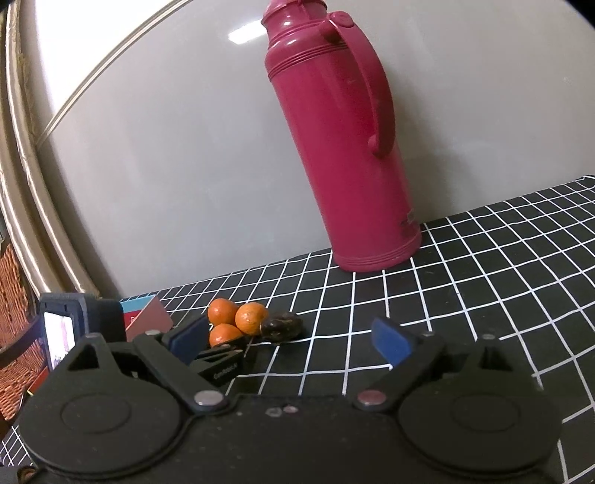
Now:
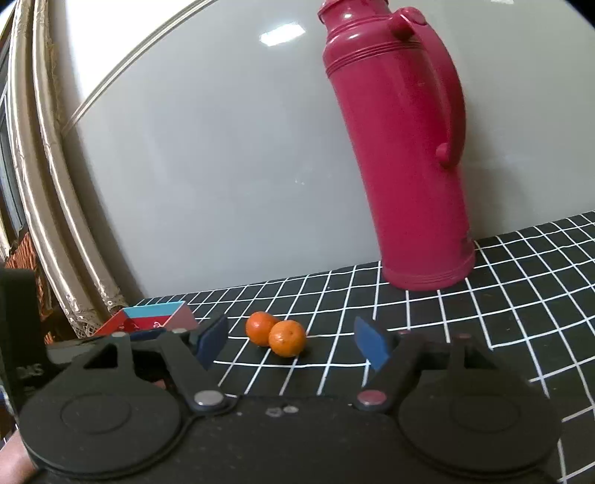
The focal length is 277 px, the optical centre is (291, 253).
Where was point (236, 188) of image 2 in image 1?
[198, 188]
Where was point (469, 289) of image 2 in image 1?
[412, 268]
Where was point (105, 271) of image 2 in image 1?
[84, 275]
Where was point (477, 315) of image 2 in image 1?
[418, 290]
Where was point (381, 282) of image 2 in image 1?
[332, 266]
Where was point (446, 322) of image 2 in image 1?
[388, 298]
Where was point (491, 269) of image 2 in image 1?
[436, 248]
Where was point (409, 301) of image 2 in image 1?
[355, 281]
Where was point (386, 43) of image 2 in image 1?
[318, 46]
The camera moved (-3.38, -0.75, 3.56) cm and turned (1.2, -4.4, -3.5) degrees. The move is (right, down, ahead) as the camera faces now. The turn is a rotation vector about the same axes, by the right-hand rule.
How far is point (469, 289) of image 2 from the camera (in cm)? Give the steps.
In image 1: (412, 268)
Lens distortion: too large to triangulate
Depth ≈ 27.0 cm
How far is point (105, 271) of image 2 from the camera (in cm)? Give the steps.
In image 1: (84, 275)
Lens distortion: too large to triangulate
Depth ≈ 62.7 cm
